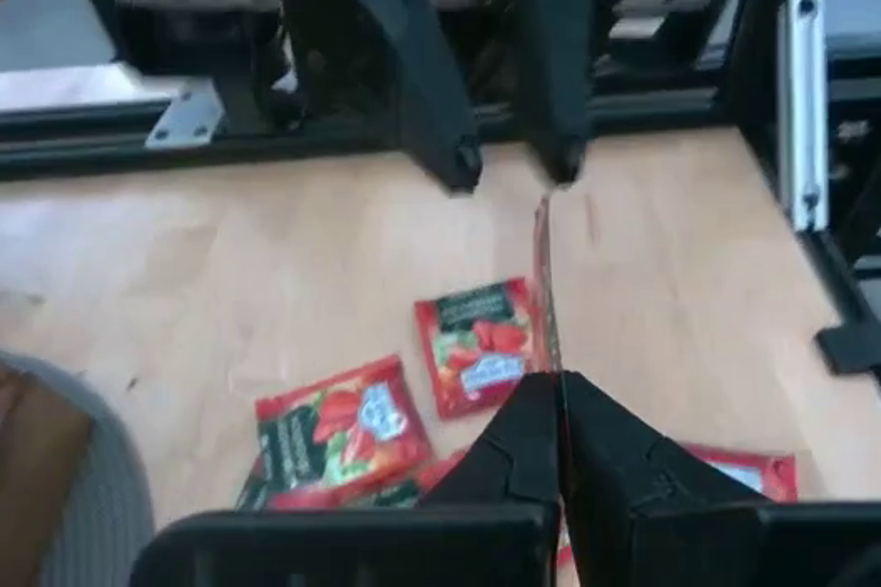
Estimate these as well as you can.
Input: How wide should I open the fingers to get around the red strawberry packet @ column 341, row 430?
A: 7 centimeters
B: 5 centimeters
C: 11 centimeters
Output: A
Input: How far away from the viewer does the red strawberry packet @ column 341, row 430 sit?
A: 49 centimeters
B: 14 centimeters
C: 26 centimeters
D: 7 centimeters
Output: C
